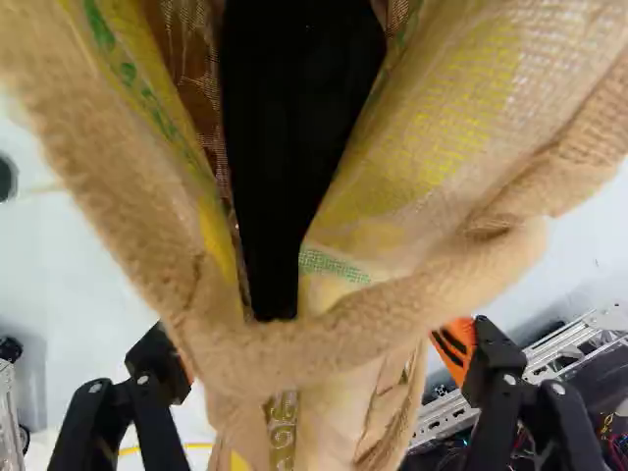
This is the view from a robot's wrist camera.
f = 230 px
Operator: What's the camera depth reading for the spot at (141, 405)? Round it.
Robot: That's 4 inches.
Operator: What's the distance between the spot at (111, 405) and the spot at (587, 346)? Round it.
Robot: Best guess: 23 inches.
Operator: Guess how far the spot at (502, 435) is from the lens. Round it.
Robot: It's about 3 inches away.
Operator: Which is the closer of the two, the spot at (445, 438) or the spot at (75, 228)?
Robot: It looks like the spot at (75, 228) is nearer.
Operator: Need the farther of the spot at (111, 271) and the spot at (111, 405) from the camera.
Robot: The spot at (111, 271) is more distant.
